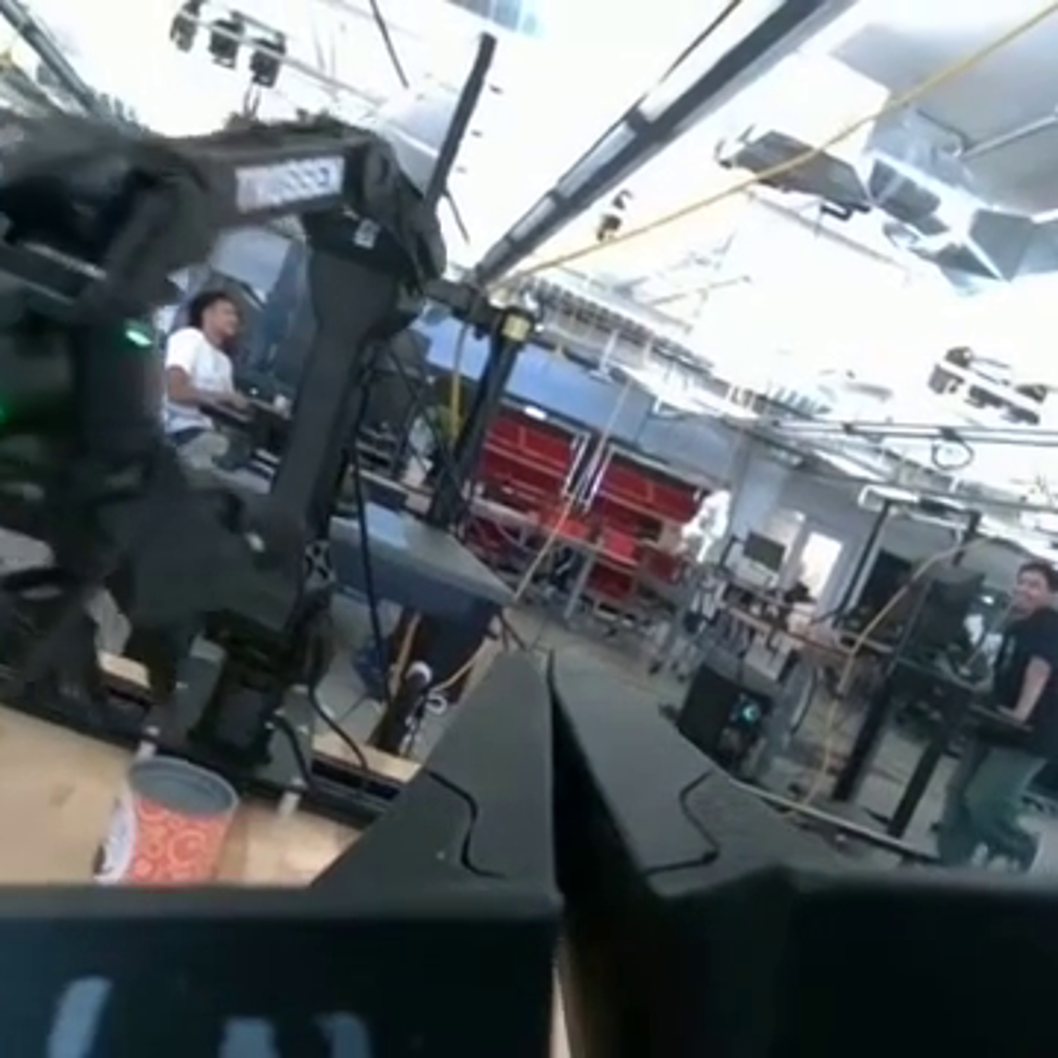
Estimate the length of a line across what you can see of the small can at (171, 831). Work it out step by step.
True size ≈ 6.3 cm
Edge pixels: (112, 811), (223, 849)
Apparent size = √((223 - 112)² + (849 - 811)²) = 117 px
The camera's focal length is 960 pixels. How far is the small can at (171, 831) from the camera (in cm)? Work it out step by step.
Depth = focal length × true size / apparent size = 960 × 6.3 / 117 = 51.7 cm
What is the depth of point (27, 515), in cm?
39.1
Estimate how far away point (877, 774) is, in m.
4.370
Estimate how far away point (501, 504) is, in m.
4.822
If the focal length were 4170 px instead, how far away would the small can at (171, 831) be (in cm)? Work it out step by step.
Depth = focal length × true size / apparent size = 4170 × 6.3 / 117 = 224.5 cm
